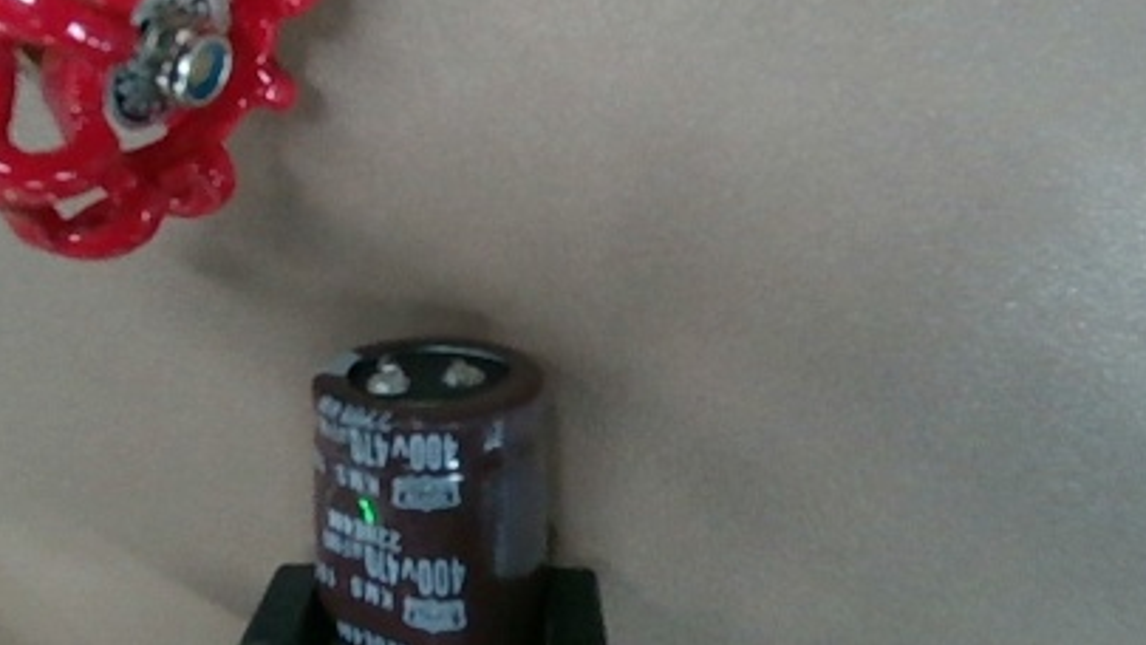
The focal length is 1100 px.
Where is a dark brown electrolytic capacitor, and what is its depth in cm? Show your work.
Location: (428, 502)
Opposite edges: (318, 591), (544, 591)
Size in the image = 544 - 318 = 226 px
Actual size ≈ 3.0 cm
Distance from the camera = focal length · actual size / size in the image = 1100 · 3.0 / 226 = 14.6 cm
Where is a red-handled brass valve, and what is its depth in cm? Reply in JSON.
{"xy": [120, 32], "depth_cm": 10.4}
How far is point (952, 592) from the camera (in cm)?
16.1
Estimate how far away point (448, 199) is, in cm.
15.1
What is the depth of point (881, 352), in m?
0.152
